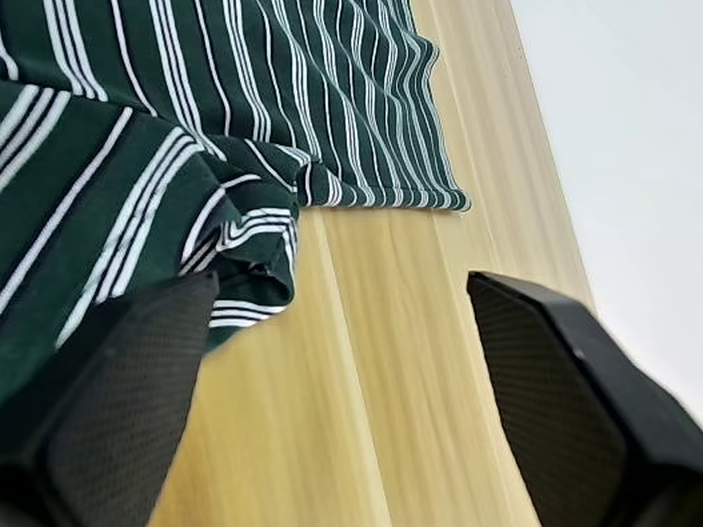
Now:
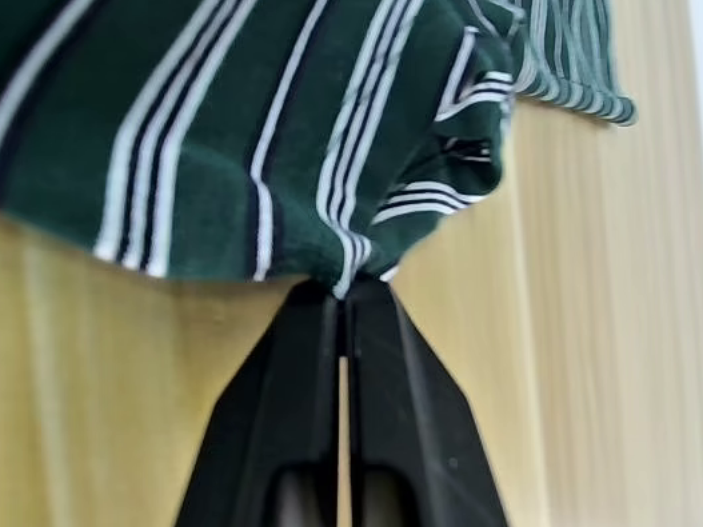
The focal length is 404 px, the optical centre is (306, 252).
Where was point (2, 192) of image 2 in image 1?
out of view
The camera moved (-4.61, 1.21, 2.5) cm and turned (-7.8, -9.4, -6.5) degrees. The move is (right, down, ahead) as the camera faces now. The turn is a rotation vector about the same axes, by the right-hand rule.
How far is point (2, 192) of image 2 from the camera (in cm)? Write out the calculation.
Same point in image 1: out of view, so can't triangulate
Estimated depth: about 7.2 cm
